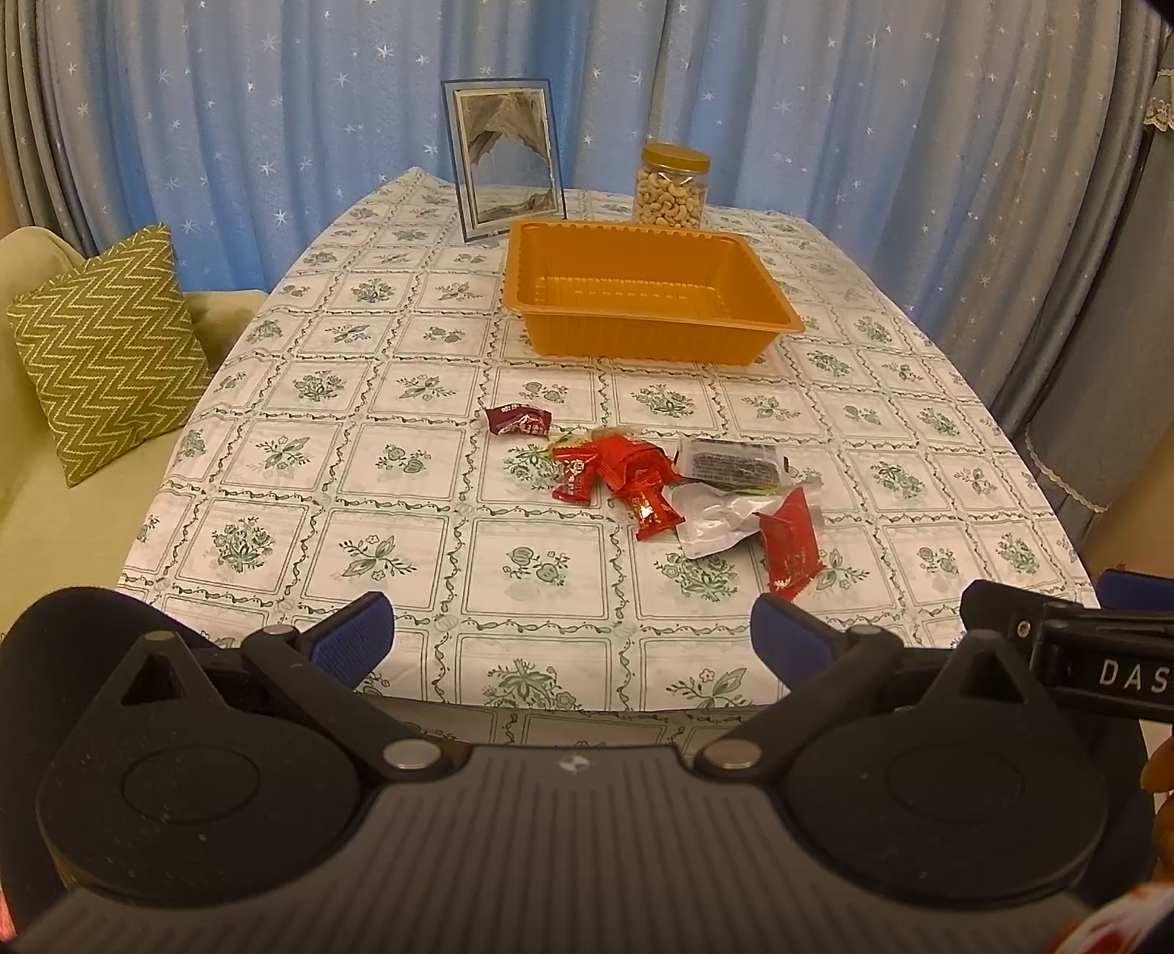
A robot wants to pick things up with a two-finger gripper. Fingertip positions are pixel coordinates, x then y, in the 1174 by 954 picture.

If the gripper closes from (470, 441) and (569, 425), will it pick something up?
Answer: Yes

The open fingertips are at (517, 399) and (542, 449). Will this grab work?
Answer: Yes

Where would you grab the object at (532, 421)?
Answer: [[495, 402], [510, 453]]

